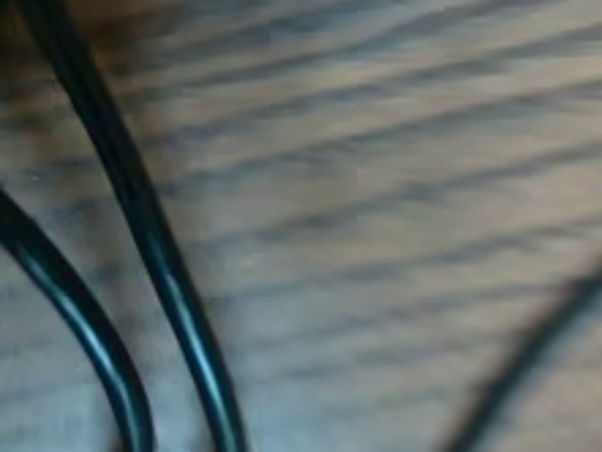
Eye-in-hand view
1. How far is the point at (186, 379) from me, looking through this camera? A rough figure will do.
Its depth is about 125 millimetres.
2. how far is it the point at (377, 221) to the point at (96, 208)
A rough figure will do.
Approximately 38 millimetres.
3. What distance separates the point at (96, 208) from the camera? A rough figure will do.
Roughly 113 millimetres from the viewpoint.
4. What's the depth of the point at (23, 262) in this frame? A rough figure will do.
I'd estimate 111 millimetres.
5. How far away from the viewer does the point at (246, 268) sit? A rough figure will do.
121 millimetres from the camera.
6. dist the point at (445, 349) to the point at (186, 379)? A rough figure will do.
That's roughly 38 millimetres.
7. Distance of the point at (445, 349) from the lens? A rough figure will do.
I'd say 133 millimetres.
